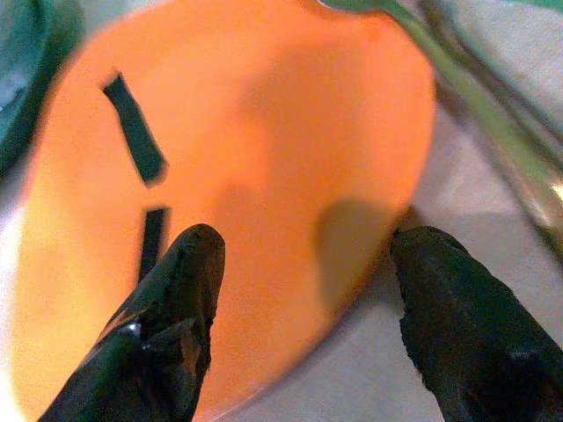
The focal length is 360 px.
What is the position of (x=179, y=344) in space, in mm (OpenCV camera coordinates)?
(-17, 23, 60)

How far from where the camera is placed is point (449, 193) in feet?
0.354

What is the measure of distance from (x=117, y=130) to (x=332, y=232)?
14.6 cm

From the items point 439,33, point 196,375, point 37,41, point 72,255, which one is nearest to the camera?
point 196,375

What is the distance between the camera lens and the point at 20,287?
18.7 centimetres

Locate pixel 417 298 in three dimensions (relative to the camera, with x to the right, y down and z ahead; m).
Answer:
(0.031, 0.020, 0.080)

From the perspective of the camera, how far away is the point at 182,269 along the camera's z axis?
0.074m

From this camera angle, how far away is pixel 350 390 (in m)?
0.105

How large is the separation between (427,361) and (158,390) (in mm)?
55

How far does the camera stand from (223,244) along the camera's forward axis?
97mm

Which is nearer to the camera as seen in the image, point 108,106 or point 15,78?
point 108,106

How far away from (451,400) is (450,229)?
0.051 meters

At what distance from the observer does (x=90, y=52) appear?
0.698 feet

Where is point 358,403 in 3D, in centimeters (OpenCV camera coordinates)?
(2.3, 5.7, 10.4)

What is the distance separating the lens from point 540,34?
11.0cm

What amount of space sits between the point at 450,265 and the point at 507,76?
7.4cm

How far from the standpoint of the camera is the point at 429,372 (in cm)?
7.6

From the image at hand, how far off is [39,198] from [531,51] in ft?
0.776

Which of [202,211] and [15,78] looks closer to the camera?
[202,211]

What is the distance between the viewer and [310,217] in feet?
0.386

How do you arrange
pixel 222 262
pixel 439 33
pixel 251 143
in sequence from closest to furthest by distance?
pixel 222 262 → pixel 439 33 → pixel 251 143

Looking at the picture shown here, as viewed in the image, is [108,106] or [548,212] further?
[108,106]
